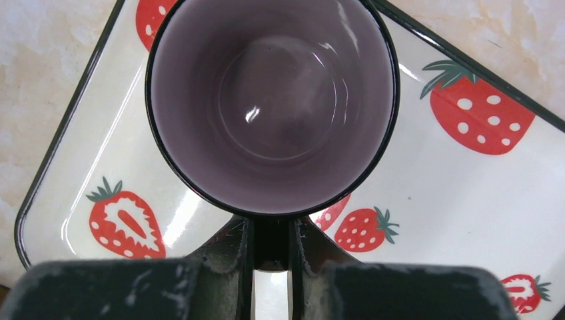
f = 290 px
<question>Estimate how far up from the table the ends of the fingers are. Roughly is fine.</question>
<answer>48 millimetres.</answer>
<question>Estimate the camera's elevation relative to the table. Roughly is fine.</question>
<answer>191 millimetres.</answer>
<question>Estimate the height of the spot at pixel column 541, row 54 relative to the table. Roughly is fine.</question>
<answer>0 millimetres.</answer>
